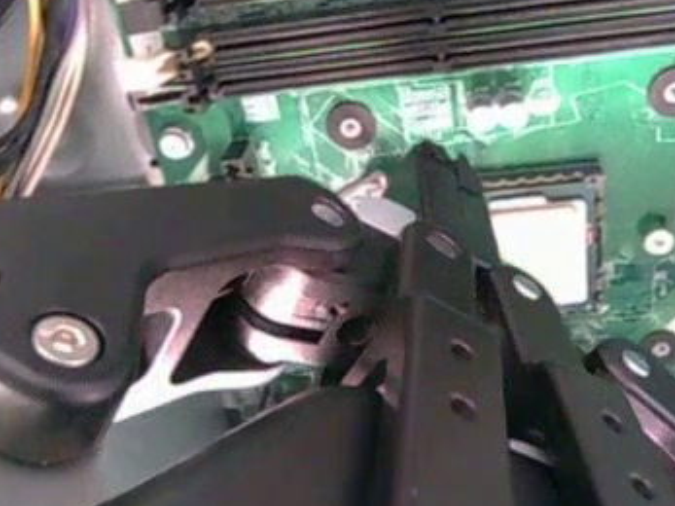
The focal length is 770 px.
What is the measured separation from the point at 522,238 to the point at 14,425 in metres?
0.144

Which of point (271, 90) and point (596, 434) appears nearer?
point (596, 434)

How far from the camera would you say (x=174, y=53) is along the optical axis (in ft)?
0.550

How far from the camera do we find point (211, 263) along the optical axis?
3.72 inches

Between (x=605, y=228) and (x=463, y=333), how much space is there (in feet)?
0.364

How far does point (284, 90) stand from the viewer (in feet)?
0.585

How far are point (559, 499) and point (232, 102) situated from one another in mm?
129

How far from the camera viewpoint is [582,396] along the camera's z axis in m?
0.096

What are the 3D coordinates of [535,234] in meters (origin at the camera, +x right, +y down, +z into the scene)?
(0.049, -0.005, 0.189)

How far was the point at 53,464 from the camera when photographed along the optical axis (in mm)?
73

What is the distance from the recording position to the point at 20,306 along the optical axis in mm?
73

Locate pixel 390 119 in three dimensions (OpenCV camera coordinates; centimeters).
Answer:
(1.3, -3.2, 18.4)

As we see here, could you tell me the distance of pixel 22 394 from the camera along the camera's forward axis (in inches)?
2.63

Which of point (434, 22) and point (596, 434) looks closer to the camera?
point (596, 434)

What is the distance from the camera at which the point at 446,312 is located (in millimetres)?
99

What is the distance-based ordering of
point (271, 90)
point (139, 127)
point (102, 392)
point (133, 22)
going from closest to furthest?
point (102, 392)
point (133, 22)
point (271, 90)
point (139, 127)

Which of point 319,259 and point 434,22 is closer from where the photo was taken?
point 319,259

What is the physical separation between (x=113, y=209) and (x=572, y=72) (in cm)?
11.9

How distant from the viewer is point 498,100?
0.176m

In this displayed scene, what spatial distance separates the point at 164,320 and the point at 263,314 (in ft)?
0.068

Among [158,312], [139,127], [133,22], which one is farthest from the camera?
[139,127]

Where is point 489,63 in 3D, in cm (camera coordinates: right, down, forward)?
(3.4, -4.2, 16.9)

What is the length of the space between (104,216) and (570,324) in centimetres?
15.2
